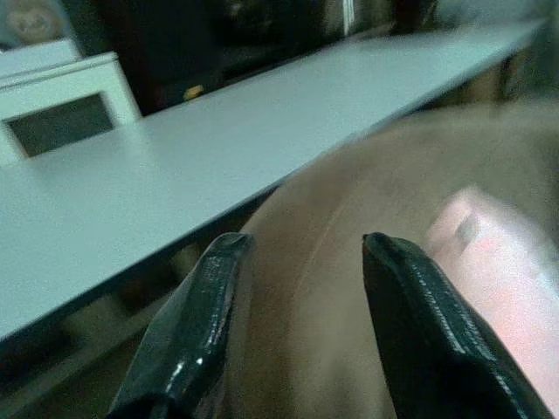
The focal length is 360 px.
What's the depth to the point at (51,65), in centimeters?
87.4
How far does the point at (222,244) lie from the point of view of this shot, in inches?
3.2
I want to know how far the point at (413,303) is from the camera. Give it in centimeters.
6.8
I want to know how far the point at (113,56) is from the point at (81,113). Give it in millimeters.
162
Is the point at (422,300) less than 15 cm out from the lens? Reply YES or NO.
YES
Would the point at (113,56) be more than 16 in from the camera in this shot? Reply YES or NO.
YES
